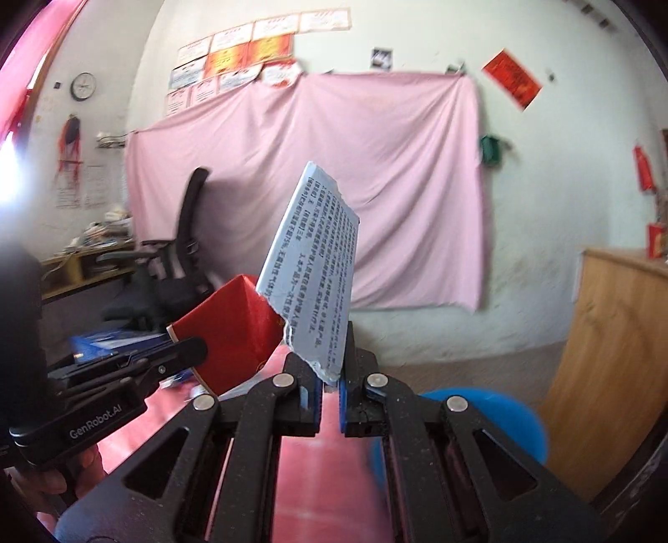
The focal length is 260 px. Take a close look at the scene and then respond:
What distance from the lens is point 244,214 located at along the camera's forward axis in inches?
44.36

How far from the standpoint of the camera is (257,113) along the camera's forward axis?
103.5 cm

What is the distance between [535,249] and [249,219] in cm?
145.4

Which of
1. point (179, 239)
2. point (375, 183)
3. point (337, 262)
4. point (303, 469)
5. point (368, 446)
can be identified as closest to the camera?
point (337, 262)

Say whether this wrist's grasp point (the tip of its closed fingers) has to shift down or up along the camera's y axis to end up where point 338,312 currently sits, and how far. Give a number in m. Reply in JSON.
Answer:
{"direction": "up", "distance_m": 0.020}

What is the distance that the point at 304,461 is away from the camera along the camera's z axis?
8.41 inches

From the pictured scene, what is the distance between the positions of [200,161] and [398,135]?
95.4 centimetres

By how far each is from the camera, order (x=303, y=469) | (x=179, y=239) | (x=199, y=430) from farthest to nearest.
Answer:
1. (x=179, y=239)
2. (x=303, y=469)
3. (x=199, y=430)

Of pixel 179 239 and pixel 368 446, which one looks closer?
pixel 368 446

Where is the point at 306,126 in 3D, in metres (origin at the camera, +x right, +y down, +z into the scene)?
(-0.105, -0.628, 1.030)

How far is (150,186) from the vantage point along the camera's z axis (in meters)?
1.122

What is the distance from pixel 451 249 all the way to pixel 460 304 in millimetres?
284

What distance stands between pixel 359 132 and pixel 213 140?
706 millimetres

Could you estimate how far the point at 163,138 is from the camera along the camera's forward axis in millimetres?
1073

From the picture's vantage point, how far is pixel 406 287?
1109 millimetres

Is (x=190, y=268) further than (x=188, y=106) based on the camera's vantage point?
No

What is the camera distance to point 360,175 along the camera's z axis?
105.0cm

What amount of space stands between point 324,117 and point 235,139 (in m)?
0.434

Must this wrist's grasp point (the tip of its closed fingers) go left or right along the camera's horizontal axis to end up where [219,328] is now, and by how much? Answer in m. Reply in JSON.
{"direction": "left", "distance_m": 0.073}

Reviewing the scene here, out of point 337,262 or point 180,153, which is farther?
point 180,153

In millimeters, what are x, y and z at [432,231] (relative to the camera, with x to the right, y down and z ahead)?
(441, -149, 1029)

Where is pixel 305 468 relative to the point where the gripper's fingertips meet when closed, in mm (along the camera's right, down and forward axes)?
(-26, 173, 75)

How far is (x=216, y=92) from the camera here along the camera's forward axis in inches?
41.38

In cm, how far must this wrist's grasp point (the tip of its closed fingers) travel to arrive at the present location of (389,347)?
117.5

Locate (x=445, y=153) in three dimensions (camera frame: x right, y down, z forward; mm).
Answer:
(505, -489, 961)

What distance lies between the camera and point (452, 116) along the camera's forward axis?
91.9 centimetres

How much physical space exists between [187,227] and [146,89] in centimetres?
130.7
